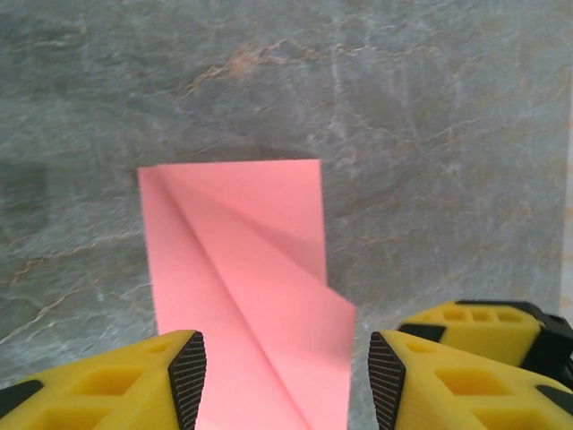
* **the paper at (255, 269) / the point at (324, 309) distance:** 5.6 centimetres
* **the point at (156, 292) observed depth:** 13.8 centimetres
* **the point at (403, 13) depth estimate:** 23.5 centimetres
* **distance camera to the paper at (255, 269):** 16.7 centimetres
